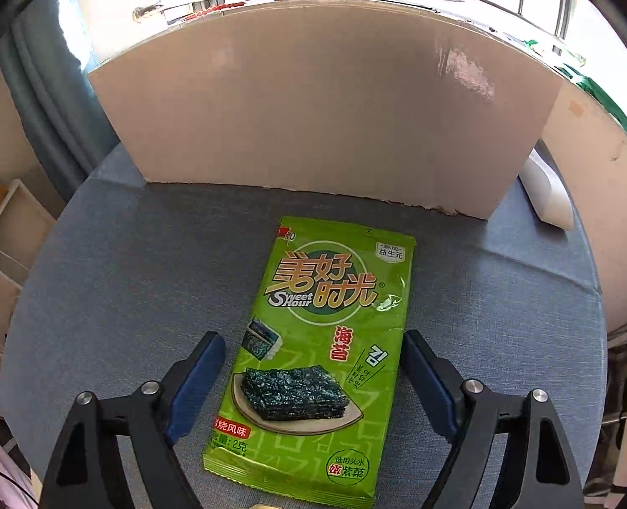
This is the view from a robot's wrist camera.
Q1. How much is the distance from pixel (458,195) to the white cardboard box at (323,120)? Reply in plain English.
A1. approx 95mm

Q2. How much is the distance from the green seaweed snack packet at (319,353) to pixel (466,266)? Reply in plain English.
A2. approx 103mm

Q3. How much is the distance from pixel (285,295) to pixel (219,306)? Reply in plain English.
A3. approx 42mm

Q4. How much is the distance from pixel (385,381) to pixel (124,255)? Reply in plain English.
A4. approx 185mm

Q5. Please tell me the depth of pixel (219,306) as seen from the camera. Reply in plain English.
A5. It's 130mm away.

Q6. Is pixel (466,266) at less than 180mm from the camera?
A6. Yes

